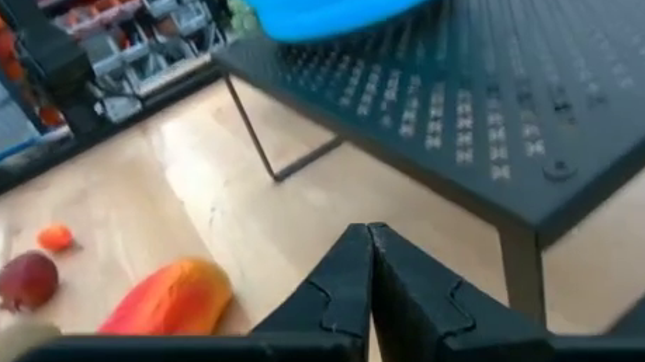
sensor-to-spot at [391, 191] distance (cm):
37
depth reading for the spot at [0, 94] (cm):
239
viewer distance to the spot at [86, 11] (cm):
206
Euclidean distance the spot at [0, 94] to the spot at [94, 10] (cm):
81
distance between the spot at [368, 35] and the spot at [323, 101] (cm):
8
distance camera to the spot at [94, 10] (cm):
207
